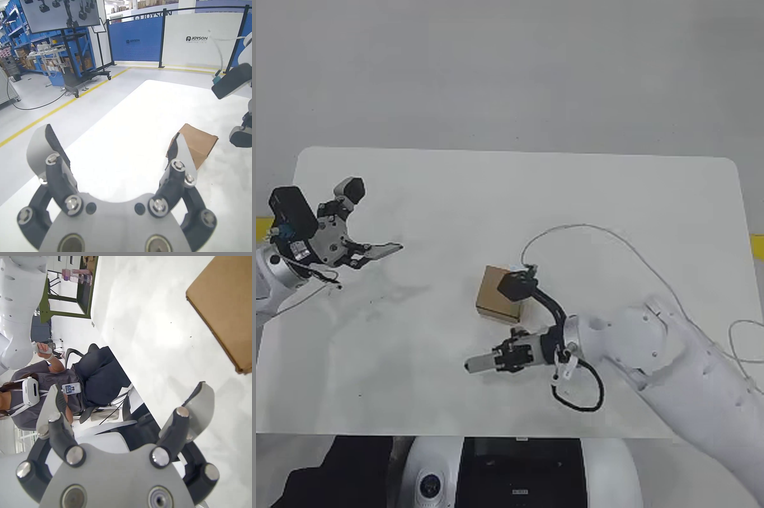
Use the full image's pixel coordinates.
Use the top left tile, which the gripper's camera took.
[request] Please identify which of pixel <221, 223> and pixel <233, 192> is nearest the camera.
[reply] pixel <221, 223>
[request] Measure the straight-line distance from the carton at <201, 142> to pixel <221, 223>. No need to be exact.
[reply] 7 in
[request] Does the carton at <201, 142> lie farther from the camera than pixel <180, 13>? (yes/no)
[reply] no
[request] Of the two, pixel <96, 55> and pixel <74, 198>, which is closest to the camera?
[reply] pixel <74, 198>
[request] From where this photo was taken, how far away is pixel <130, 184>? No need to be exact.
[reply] 11 in
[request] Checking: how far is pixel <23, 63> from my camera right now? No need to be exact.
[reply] 151 in
